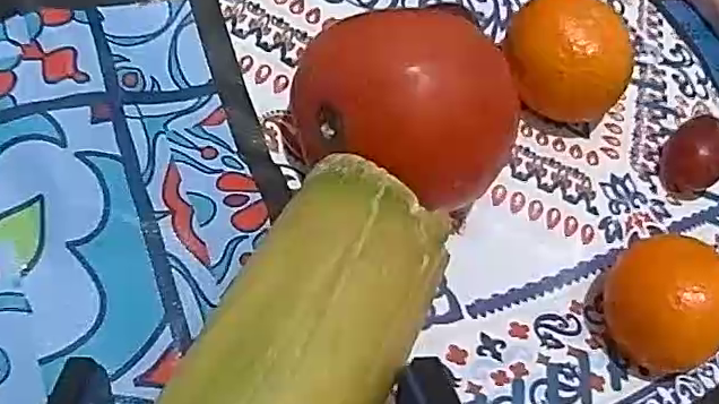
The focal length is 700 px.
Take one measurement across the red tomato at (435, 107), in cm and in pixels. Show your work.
True size ≈ 4.9 cm
Edges: (300, 55), (514, 138)
Size in the image = √((514 - 300)² + (138 - 55)²) = 230 px
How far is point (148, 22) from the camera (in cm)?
17.2
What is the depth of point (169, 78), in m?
0.17
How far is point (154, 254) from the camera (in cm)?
14.5
